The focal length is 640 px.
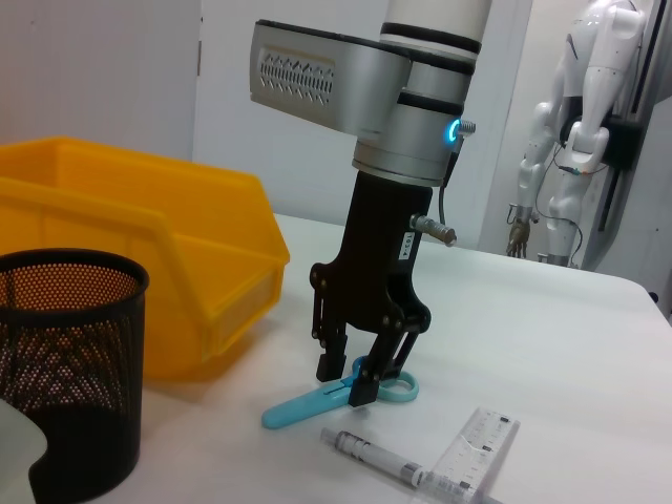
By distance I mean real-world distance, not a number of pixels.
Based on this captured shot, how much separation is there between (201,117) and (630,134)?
1.490m

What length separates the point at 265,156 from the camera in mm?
851

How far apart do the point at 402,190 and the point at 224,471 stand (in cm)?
18.1

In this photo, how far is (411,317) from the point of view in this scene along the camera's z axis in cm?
37.1

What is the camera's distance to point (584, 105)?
1824 mm

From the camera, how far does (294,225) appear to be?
0.815m

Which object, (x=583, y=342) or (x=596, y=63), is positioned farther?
(x=596, y=63)

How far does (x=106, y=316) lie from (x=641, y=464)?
33.8 cm

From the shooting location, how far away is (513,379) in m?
0.495

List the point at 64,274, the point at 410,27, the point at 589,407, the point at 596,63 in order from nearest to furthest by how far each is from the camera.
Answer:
the point at 410,27, the point at 64,274, the point at 589,407, the point at 596,63

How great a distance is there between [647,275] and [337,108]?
6.490ft

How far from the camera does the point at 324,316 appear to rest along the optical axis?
398 millimetres

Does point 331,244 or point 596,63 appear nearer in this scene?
point 331,244

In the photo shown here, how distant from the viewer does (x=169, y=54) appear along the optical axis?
75.9 cm

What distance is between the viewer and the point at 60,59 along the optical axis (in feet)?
1.870

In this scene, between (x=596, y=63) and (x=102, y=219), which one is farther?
(x=596, y=63)

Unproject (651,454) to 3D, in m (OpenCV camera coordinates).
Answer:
(0.211, 0.131, 0.423)

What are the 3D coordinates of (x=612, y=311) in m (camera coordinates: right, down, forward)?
(0.293, 0.059, 0.667)

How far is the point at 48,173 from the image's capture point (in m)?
0.530

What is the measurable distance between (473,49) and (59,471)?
28.4 cm

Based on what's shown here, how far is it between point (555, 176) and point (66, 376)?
2234 mm

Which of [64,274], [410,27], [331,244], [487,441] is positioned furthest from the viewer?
[331,244]

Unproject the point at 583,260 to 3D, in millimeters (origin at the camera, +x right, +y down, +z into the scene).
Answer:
(808, 21, 2046)
